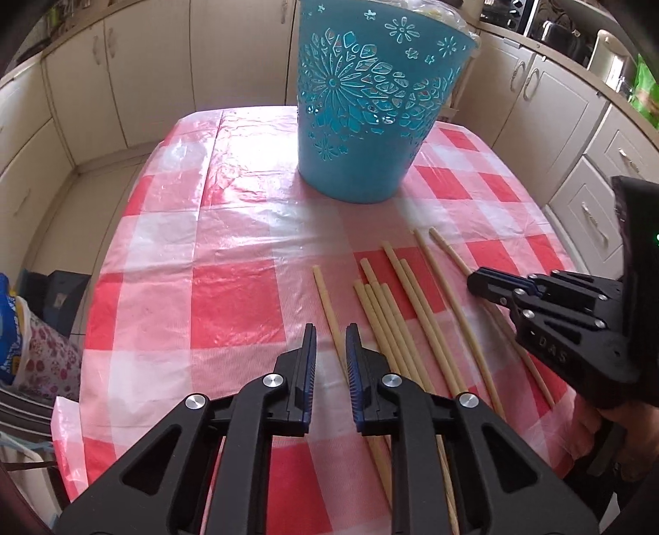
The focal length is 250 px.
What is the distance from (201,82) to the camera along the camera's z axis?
0.675 metres

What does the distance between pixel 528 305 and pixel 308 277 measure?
0.137 metres

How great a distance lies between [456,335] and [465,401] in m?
0.100

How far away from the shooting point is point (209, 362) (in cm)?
11.9

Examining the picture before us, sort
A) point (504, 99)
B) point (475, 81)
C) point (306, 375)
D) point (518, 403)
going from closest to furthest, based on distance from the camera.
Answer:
1. point (306, 375)
2. point (518, 403)
3. point (504, 99)
4. point (475, 81)

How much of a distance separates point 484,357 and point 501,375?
22 mm

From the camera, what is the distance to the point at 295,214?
0.625 ft

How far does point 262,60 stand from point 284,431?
3.378ft

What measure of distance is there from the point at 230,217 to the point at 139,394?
138mm

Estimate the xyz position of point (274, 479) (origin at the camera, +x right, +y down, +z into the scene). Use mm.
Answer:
(-26, 104, 90)

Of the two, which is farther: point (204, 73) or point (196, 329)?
point (204, 73)

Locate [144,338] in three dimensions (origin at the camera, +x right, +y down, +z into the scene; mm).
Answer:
(-108, 42, 116)

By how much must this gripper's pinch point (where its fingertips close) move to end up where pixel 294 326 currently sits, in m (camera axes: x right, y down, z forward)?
(-0.019, -0.001, 0.011)

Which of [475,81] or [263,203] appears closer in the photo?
[263,203]

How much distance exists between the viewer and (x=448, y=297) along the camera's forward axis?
16.9cm

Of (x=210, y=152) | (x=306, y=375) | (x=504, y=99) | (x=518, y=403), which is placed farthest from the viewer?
(x=504, y=99)

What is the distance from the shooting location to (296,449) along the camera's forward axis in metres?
0.102

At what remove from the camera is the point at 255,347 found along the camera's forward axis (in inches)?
5.12

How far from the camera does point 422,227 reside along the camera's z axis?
0.674 ft

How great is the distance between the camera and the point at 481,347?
14.9 cm

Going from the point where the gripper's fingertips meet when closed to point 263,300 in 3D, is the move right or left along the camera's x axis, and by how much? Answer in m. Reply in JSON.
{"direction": "left", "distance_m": 0.038}

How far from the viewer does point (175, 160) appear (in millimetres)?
208

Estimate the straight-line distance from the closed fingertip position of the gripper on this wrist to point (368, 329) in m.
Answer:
0.030

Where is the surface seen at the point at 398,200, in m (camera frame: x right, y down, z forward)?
(0.065, -0.062, 0.220)

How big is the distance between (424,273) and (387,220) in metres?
0.055

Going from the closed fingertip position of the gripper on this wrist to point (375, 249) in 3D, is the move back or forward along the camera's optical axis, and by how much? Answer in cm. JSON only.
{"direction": "forward", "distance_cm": 5.3}

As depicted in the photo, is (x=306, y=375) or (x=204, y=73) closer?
(x=306, y=375)
